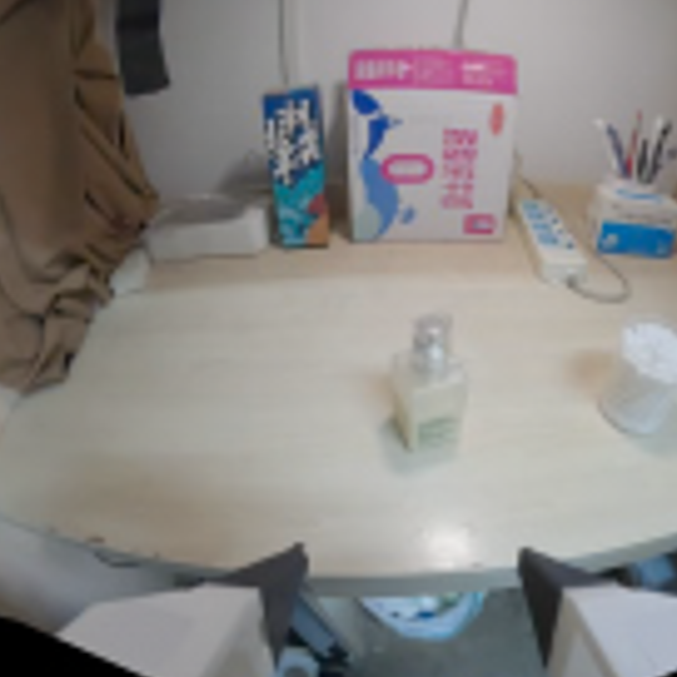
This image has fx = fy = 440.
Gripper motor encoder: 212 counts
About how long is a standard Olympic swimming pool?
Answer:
An Olympic swimming pool is 50 metres long.
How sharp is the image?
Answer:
Rather blurry and low in detail
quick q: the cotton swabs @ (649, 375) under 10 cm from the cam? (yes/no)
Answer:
no
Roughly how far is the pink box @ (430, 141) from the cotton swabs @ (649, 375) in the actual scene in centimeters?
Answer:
39.4 cm
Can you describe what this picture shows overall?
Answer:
A small clear bottle with a pale liquid stands near the middle of a light tabletop, with a white container to its right. Along the back are a blue carton, a pink and white package, a power strip and a holder with pens. A brown cloth hangs on the left, and two gripper fingers show at the bottom.
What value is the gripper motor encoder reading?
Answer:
212 counts
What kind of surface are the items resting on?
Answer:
They are on a light, wood-look tabletop against a pale wall.
